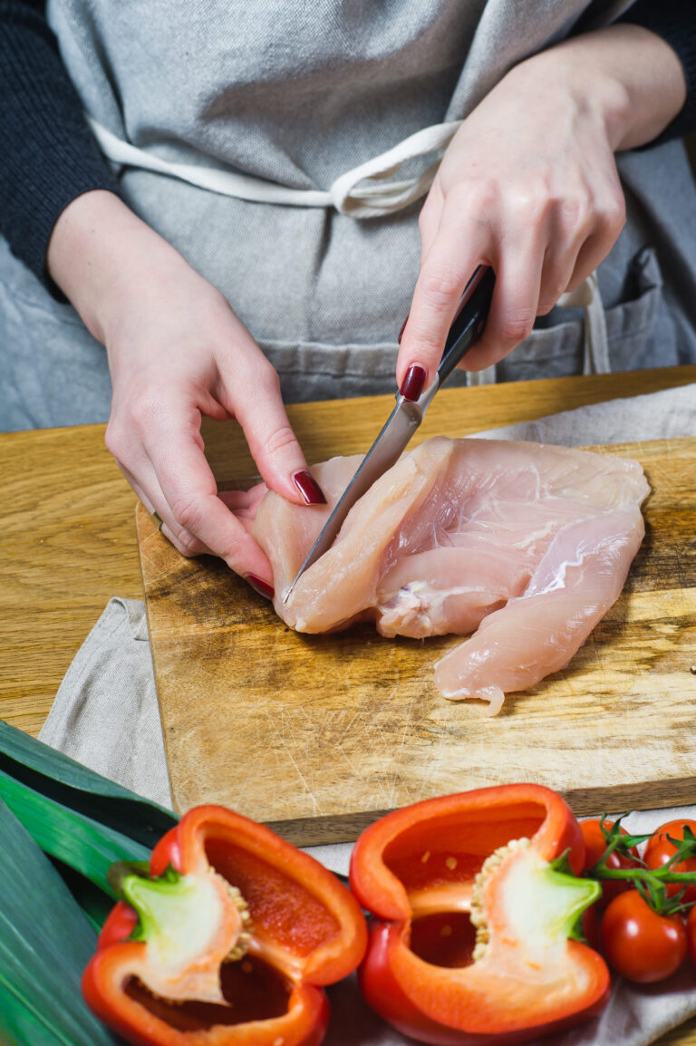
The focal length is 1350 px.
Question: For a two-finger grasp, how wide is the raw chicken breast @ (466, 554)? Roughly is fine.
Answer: approximately 17 cm

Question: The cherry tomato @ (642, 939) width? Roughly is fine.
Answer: approximately 3 cm

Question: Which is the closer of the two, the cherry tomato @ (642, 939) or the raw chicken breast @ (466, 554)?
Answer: the cherry tomato

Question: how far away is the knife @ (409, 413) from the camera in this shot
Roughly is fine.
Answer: approximately 61 cm

